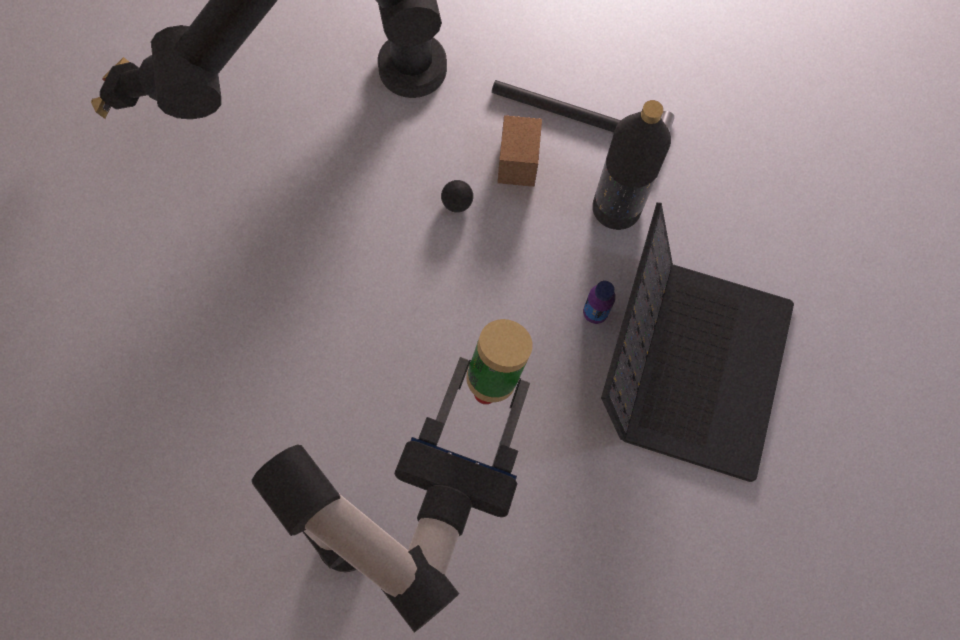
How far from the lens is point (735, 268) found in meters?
1.524

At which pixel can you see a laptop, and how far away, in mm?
(696,363), 1451 mm

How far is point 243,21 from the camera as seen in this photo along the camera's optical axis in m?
1.302

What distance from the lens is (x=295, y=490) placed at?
0.853m

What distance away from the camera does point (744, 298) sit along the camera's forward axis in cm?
149.2

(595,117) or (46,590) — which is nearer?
(46,590)

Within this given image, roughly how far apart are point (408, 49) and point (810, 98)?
75.7 cm

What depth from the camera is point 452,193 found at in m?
1.500

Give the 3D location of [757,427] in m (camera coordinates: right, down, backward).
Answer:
(0.449, 0.174, -1.416)

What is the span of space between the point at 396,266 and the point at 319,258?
0.134 meters

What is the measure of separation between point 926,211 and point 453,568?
1.045 meters

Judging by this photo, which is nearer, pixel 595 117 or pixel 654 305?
pixel 654 305

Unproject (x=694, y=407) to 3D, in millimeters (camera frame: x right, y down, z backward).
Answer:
(349, 142, -1425)

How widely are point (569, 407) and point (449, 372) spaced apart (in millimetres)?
206

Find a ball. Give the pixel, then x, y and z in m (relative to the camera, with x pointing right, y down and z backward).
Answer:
(457, 196), at (-0.039, -0.212, -1.500)

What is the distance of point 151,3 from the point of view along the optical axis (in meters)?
1.686

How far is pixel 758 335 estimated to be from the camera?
4.823 ft

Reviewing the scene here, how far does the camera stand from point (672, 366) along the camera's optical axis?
4.751 ft

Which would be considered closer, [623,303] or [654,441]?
[654,441]
